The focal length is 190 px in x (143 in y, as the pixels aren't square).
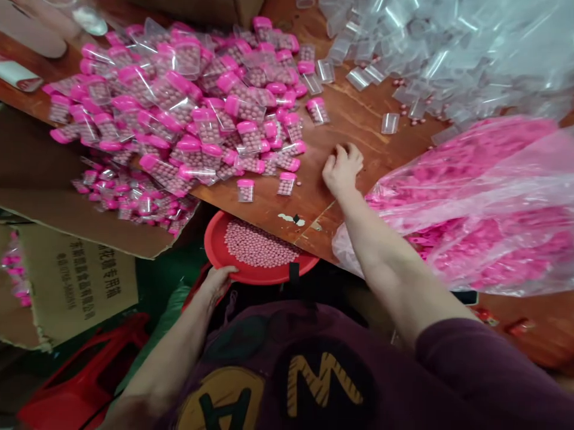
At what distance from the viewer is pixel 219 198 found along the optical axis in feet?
1.50

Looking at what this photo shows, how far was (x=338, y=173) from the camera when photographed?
15.57 inches

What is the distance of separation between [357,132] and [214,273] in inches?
22.44

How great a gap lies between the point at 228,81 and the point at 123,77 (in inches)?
6.39

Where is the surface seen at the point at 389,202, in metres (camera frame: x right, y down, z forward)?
(0.247, -0.039, 0.463)

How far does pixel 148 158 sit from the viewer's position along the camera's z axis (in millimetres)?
370

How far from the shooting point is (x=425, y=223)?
0.41m

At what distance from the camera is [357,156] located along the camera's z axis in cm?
41.5

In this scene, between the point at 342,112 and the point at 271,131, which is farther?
the point at 342,112

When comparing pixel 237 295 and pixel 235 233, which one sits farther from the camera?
pixel 235 233

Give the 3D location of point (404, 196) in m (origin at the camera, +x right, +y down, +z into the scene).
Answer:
(0.276, -0.059, 0.451)

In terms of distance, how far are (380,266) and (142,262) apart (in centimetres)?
148.9

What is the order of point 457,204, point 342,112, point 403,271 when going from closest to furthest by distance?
point 403,271 < point 457,204 < point 342,112

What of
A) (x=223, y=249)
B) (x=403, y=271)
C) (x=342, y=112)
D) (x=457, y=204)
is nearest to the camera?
(x=403, y=271)

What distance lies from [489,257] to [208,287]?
25.88 inches

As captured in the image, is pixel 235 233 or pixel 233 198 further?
pixel 235 233

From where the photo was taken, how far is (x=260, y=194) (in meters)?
0.46

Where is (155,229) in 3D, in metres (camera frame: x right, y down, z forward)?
(-0.482, 0.071, 0.678)

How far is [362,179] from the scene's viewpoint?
0.47 m

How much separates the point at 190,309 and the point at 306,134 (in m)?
0.57

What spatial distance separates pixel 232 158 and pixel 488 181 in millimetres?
505

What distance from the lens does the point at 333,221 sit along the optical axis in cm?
48.7

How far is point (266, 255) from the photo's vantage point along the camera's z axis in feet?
1.92
